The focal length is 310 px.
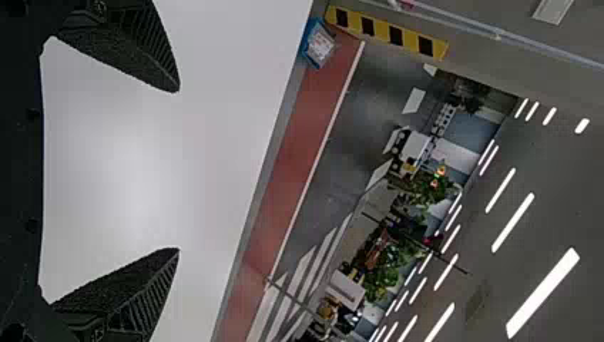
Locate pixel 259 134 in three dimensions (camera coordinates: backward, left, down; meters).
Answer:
(-0.475, 0.065, -0.054)

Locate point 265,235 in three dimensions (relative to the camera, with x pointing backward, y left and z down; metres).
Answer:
(-3.006, 0.355, 0.643)

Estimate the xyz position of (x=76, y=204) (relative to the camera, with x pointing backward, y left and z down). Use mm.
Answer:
(-269, 199, 31)

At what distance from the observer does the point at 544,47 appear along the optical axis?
1309 mm

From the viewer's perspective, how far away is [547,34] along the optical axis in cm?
150.8

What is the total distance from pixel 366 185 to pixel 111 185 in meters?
6.47

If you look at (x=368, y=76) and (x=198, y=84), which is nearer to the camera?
(x=198, y=84)

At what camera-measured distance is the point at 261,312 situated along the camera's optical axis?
4208 mm

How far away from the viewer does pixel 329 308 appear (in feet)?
26.24

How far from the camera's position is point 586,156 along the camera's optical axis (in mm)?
4238

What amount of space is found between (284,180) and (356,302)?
5.82 metres

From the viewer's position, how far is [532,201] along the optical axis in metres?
5.23

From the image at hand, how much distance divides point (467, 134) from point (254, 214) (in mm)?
11081

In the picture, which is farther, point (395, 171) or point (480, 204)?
point (480, 204)

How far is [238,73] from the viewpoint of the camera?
1.214 ft

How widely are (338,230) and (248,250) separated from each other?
3520mm

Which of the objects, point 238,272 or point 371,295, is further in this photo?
point 371,295

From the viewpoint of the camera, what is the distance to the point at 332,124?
121.72 inches

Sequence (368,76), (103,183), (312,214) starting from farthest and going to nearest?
(312,214), (368,76), (103,183)

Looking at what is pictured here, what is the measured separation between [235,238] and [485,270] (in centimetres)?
644.6

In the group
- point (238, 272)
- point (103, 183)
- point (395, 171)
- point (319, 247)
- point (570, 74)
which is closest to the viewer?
point (103, 183)

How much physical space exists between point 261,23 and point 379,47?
3.22 meters

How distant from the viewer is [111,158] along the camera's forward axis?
0.28 metres
